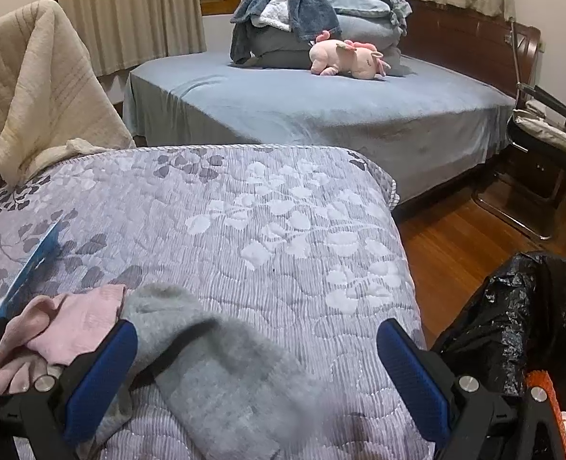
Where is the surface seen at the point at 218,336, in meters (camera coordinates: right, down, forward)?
(-0.027, 0.046, 0.118)

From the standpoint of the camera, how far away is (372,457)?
107 mm

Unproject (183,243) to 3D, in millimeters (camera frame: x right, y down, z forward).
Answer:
(-80, 11, 229)

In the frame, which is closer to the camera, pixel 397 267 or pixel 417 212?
pixel 397 267

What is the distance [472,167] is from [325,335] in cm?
134.9

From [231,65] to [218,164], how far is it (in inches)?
46.97

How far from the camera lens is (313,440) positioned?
11.7cm

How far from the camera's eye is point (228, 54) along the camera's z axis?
1.60 metres

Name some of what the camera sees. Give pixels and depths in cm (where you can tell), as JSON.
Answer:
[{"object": "beige blanket", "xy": [17, 87]}, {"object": "lilac quilted bed", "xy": [256, 225], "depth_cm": 24.4}, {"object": "black bag", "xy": [542, 326]}, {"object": "grey sock", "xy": [218, 369], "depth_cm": 11.7}]

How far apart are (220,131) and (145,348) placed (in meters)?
0.63

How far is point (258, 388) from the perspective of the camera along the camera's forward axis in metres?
0.11

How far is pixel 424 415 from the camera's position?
0.07 metres

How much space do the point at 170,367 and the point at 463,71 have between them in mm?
2422

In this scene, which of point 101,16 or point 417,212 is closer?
point 417,212

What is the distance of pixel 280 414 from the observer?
0.10m

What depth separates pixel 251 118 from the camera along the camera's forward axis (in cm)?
59.9

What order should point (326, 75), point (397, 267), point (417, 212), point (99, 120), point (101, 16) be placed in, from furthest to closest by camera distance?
point (101, 16) → point (417, 212) → point (326, 75) → point (99, 120) → point (397, 267)

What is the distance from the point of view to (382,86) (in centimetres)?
90.2
